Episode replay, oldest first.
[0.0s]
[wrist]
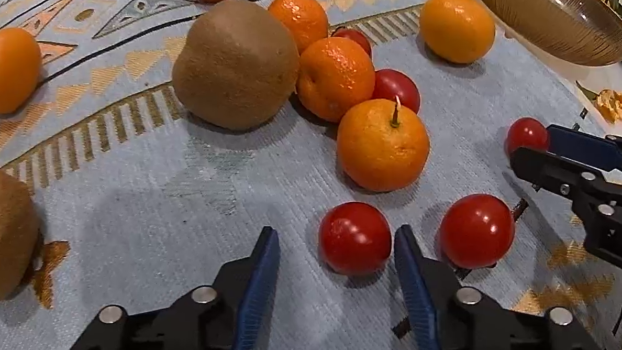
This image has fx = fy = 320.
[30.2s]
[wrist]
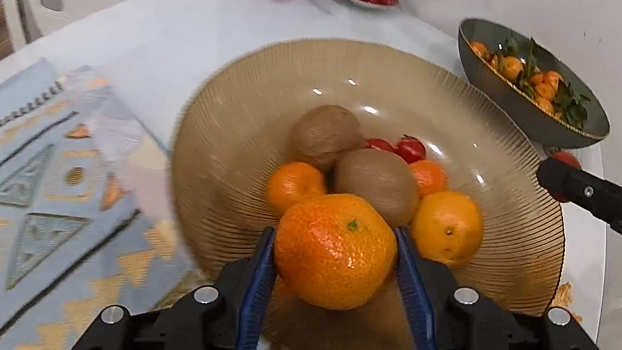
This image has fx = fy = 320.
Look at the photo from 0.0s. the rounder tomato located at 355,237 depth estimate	111 millimeters
